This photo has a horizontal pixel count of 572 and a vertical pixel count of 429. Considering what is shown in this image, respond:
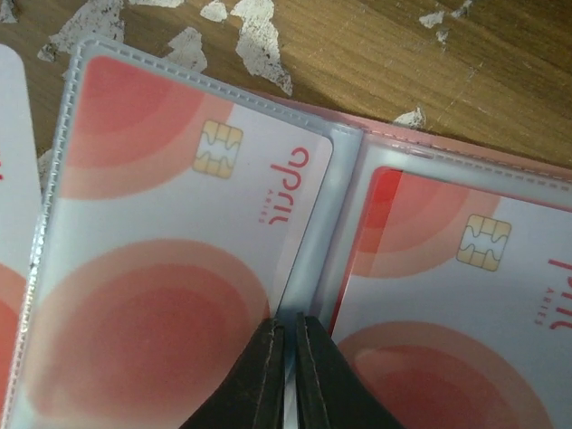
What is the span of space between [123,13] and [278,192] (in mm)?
74

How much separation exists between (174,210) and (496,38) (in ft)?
0.295

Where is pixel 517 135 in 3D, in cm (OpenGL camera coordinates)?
(5.6, 1.9, -8.5)

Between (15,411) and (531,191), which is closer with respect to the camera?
(531,191)

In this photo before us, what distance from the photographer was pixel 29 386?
10.7 cm

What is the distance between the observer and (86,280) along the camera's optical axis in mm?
96

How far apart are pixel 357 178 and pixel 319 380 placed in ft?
0.158

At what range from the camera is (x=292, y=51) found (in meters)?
0.095

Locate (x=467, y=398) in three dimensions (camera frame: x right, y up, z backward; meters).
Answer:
(0.043, -0.044, -0.083)

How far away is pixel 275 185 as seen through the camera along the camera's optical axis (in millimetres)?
88

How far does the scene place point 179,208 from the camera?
0.298ft

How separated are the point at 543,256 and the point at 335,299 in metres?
0.048

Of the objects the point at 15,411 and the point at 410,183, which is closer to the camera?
the point at 410,183

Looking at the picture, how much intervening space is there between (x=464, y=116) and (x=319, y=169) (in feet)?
0.126

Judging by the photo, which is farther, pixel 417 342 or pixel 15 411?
pixel 15 411

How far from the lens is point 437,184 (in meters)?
0.083

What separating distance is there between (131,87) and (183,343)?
71 mm

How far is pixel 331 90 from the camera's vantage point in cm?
9.4

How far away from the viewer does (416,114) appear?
89 mm

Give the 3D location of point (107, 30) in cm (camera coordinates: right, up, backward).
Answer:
(-5.4, 5.6, -10.7)

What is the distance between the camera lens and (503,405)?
8.1 cm
